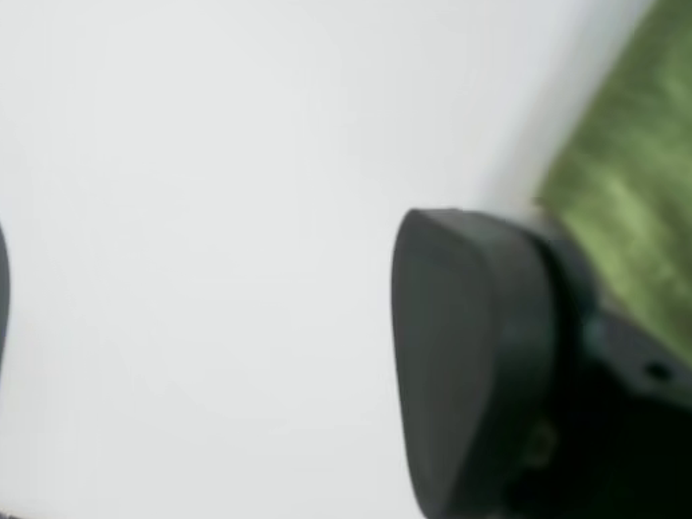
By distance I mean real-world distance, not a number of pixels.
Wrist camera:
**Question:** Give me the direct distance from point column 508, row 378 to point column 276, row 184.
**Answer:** approx 159 millimetres

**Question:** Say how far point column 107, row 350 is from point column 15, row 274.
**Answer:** Somewhere around 44 millimetres.

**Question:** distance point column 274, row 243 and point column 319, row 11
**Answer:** The distance is about 82 millimetres.

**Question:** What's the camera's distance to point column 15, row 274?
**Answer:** Roughly 225 millimetres.

